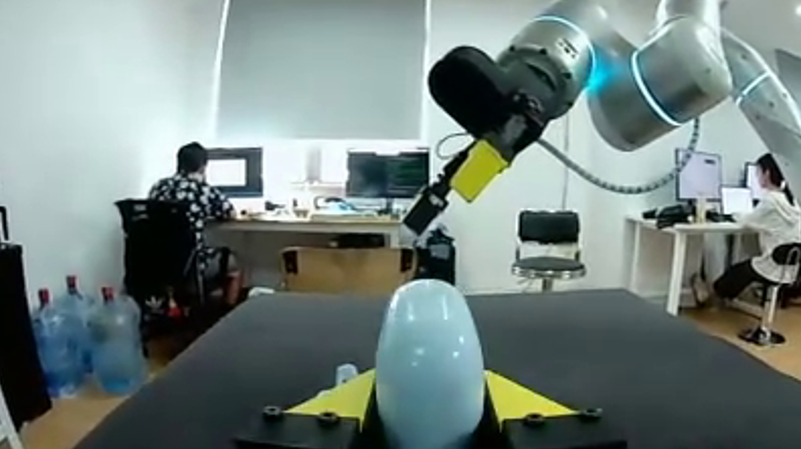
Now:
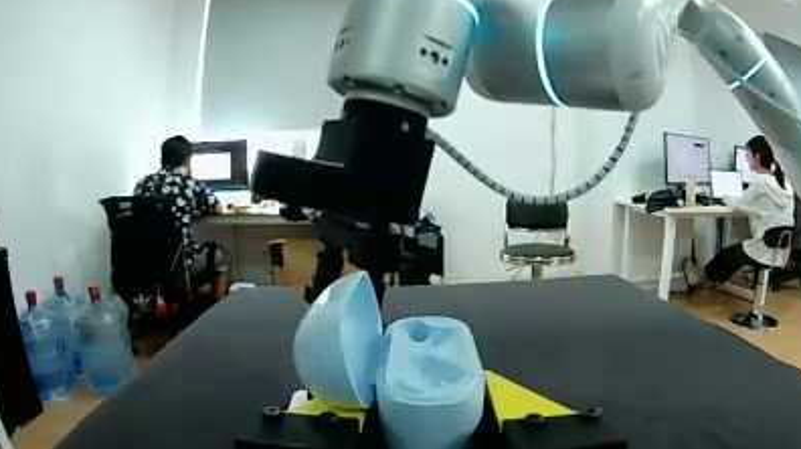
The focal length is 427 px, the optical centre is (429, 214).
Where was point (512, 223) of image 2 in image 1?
[524, 236]
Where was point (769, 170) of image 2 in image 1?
[779, 187]
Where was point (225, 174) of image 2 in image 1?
[240, 181]
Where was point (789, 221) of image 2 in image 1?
[798, 238]
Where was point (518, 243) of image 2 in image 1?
[530, 256]
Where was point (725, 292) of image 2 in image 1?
[733, 308]
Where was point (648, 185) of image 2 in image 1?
[659, 200]
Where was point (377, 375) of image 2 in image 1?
moved
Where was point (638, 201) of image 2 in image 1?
[648, 217]
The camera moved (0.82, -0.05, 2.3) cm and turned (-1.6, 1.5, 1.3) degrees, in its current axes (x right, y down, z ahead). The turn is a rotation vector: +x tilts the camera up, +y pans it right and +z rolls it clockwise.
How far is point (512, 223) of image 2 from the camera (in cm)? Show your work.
In image 1: (524, 236)
Lens distortion: small
Without the rotation = (524, 236) rotated by (1.6, -1.5, -1.3) degrees = (513, 222)
Shift in x = 513 − 512 = 1 px, too small to triangulate
Depth ≈ 214.9 cm
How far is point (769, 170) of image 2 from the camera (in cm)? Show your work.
In image 1: (779, 187)
Lens distortion: too large to triangulate
Depth ≈ 211.9 cm
